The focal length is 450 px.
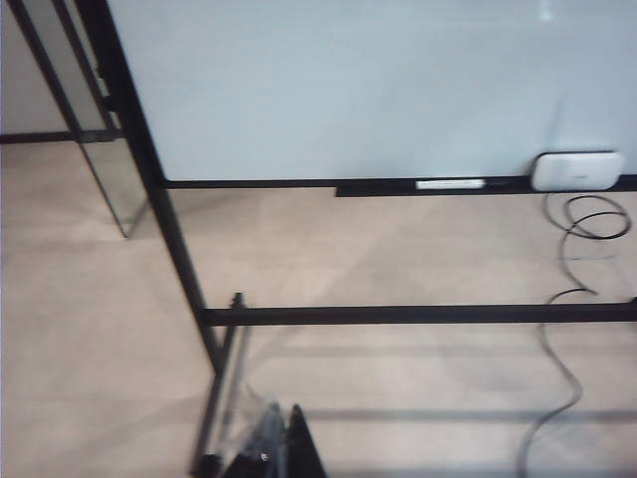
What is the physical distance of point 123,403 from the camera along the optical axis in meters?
1.236

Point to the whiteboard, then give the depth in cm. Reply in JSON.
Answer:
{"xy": [349, 80], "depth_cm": 65.4}

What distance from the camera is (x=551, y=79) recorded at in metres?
0.643

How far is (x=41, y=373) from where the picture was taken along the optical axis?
1320 mm

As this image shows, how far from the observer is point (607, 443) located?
1086 mm

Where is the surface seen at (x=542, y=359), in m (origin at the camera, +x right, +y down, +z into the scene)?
(0.600, 0.333, 1.263)

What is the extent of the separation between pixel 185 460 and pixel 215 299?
1.685ft

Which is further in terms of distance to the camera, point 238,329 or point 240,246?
point 240,246

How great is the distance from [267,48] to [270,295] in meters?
0.977

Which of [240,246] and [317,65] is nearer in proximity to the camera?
[317,65]

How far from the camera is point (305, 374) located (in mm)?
1270

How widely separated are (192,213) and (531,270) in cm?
128.5

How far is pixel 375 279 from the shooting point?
59.76 inches

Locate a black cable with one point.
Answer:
(573, 279)

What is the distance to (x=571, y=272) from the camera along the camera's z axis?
1.489 meters

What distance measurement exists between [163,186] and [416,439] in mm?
841

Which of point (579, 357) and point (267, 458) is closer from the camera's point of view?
point (267, 458)

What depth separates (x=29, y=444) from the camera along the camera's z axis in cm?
116.1

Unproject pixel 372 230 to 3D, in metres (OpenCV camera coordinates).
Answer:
(0.173, -0.036, 1.700)
